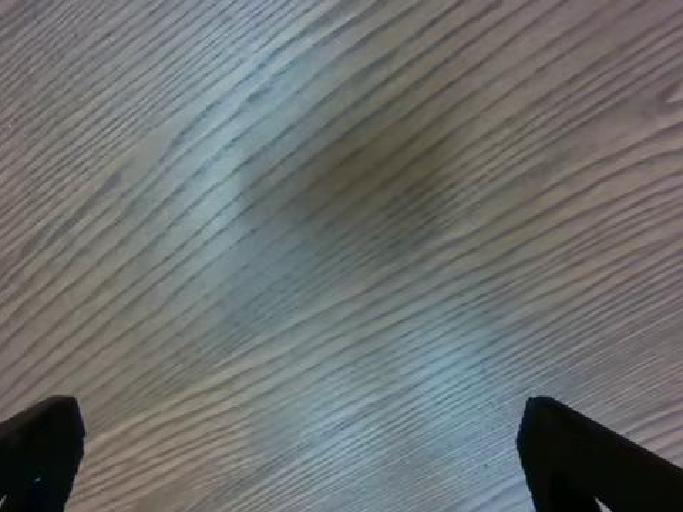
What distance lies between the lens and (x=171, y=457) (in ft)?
0.928

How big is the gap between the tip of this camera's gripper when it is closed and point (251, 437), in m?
0.207

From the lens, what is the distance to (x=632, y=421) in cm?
29.0

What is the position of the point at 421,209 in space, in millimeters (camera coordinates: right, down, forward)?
(41, -24, 245)

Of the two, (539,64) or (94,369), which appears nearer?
(539,64)

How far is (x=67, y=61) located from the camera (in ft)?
0.696

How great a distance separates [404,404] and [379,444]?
0.104ft

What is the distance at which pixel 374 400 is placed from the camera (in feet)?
0.909

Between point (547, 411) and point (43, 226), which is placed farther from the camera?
point (43, 226)

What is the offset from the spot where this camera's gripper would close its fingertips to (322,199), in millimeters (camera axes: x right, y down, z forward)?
(0, -64, 146)

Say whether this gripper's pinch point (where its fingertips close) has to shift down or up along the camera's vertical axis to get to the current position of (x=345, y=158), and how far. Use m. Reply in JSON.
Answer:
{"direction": "up", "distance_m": 0.084}

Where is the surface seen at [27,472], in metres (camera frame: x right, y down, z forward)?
(-0.053, 0.037, 0.073)

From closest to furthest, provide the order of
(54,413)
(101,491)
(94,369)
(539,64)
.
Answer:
(54,413), (539,64), (94,369), (101,491)

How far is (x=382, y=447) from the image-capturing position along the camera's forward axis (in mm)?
287

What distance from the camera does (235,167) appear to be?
9.14 inches

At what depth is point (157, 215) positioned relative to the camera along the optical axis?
9.33 inches

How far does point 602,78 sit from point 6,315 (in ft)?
1.117

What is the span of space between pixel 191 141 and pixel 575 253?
0.685 feet

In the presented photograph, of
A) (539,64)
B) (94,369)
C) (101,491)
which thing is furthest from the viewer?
(101,491)

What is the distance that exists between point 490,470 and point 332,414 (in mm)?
105

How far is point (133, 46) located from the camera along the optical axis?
8.36 inches

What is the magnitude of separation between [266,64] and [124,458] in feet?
0.829

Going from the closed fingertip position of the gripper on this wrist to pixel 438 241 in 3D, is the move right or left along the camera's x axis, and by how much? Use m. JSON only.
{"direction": "right", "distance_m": 0.061}

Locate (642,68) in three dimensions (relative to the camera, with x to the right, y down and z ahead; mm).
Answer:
(141, -88, 231)

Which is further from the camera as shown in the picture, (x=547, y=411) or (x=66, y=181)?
(x=66, y=181)

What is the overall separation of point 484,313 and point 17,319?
0.267m

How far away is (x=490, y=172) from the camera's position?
24.1 cm
